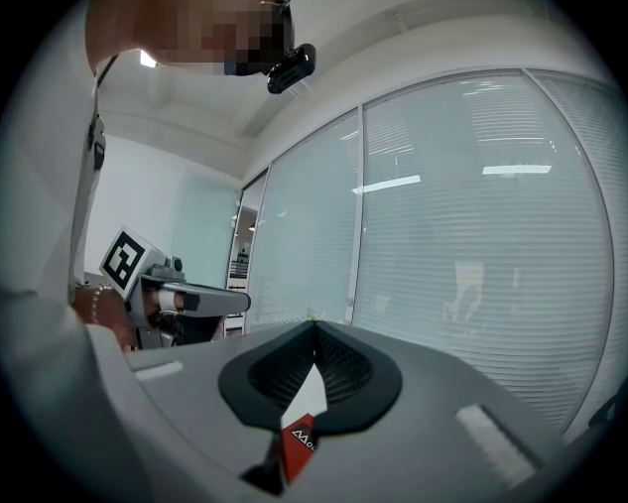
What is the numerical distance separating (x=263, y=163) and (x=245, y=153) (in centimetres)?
102.8

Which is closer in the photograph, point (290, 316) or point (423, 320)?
point (423, 320)

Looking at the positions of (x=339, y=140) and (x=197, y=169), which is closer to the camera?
(x=339, y=140)

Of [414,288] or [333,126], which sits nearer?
[414,288]

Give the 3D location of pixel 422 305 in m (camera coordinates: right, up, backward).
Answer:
(0.369, -0.186, -0.431)

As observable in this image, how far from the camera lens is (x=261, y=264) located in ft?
4.095

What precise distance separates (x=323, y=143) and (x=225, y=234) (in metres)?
1.944

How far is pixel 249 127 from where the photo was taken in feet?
6.786

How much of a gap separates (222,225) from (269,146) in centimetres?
136.1

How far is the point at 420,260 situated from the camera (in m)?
0.462

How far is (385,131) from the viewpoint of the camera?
2.038 ft

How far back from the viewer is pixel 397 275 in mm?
512

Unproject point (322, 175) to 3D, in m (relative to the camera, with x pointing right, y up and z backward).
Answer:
(0.058, 0.500, -0.908)

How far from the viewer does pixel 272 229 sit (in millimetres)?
1231

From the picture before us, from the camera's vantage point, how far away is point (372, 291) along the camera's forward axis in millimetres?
569

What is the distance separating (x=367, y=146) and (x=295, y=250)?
0.758 m

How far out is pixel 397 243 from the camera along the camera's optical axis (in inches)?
20.87
